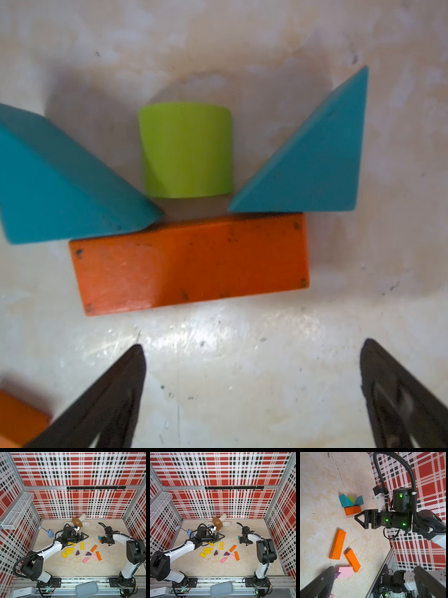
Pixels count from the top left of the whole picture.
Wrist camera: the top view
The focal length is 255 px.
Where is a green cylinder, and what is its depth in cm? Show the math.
Position in the image: (185, 149)
Edges: (142, 151), (232, 147)
Span in pixels = sqrt((232 - 142)**2 + (151 - 147)**2) = 90 px
Real span ~ 3.3 cm
Distance from the camera = focal length * real span / span in pixels = 255 * 3.3 / 90 = 9.3 cm
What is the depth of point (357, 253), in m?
0.117
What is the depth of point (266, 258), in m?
0.099
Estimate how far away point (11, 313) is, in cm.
11.3
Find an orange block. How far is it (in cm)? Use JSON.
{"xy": [190, 264], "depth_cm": 9.9}
